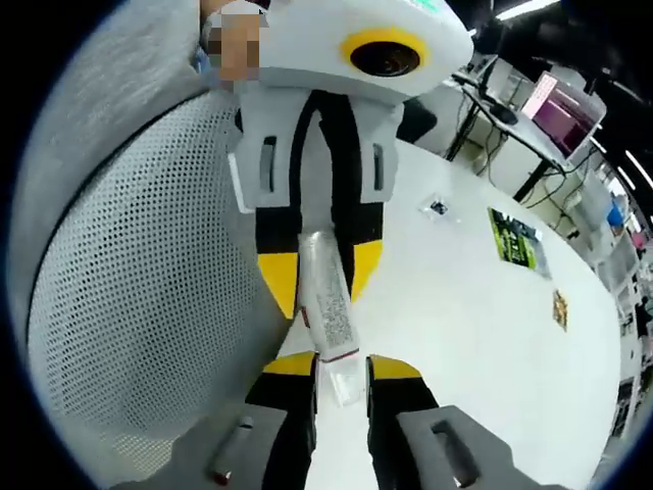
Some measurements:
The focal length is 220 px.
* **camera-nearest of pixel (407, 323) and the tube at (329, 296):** The tube at (329, 296)
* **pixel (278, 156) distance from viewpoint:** 8.7 cm
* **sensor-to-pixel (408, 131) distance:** 112.2 cm
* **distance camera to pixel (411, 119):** 106.2 cm
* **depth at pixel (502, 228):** 28.4 cm
